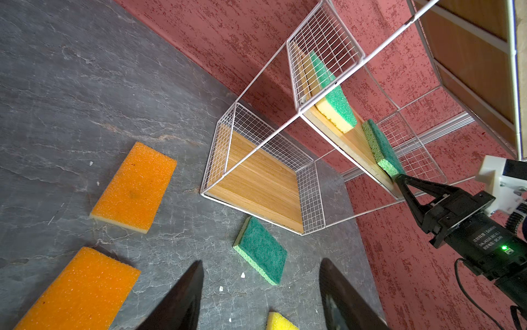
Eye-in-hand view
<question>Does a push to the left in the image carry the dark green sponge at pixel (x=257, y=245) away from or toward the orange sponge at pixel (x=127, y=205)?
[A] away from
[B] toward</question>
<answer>[B] toward</answer>
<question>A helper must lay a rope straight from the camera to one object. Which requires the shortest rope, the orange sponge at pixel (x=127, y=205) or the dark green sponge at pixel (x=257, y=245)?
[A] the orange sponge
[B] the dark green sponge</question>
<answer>[A] the orange sponge</answer>
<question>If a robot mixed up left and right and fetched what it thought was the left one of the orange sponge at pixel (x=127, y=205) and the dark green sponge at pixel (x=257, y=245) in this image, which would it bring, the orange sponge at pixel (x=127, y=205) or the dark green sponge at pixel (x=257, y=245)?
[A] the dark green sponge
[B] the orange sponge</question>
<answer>[A] the dark green sponge</answer>
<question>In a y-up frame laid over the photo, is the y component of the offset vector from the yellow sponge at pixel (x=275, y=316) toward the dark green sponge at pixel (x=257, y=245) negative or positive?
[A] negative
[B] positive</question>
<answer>[B] positive</answer>
